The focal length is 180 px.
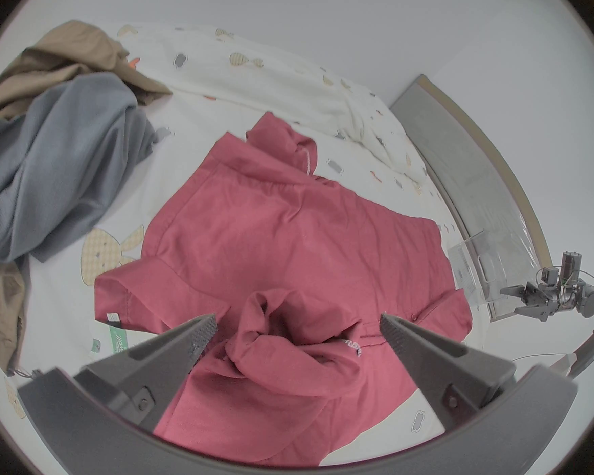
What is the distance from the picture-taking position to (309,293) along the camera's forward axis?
203 millimetres

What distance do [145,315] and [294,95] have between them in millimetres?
484

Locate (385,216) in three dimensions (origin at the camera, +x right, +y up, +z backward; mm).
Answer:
(187, 44, -346)

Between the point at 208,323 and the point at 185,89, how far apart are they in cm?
44.8

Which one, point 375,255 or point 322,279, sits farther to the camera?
point 375,255

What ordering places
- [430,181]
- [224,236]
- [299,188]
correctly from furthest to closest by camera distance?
1. [430,181]
2. [299,188]
3. [224,236]

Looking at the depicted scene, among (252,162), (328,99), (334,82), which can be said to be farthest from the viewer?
(334,82)

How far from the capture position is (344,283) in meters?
0.232

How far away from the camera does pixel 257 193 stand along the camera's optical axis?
8.70 inches

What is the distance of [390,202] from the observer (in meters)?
0.411

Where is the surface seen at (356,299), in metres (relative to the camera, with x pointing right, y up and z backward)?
(0.083, -0.087, -0.230)

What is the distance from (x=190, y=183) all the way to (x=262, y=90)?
303mm

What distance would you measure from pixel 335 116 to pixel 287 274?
42.6cm

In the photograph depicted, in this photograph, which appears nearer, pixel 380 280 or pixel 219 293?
pixel 219 293

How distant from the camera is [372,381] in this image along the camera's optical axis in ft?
0.608

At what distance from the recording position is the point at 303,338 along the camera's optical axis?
14.8 centimetres

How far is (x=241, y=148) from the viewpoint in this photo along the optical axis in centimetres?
19.7

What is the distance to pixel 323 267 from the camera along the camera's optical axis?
0.746ft

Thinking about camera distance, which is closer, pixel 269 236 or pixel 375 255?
pixel 269 236

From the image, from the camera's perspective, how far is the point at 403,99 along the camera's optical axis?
2.949 feet

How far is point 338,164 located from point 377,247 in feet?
0.664

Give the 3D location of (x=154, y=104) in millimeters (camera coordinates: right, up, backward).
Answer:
(-261, 242, -211)

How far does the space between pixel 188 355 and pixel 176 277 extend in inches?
3.56
